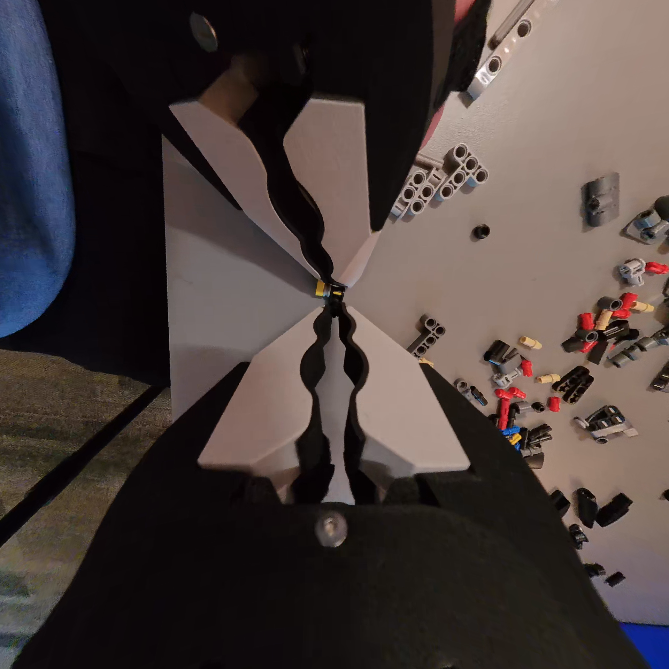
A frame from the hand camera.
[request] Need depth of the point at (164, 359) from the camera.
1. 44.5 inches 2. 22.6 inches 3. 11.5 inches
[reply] 3. 11.5 inches
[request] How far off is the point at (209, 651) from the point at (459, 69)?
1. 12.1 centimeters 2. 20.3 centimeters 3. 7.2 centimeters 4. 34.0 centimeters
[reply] 1. 12.1 centimeters
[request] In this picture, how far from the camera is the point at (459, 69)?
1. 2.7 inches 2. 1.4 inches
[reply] 1. 2.7 inches
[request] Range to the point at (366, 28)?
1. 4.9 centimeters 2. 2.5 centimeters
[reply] 1. 4.9 centimeters
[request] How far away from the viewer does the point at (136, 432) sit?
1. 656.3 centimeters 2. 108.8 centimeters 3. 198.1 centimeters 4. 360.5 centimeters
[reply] 2. 108.8 centimeters
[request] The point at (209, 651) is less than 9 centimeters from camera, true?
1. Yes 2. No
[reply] 1. Yes
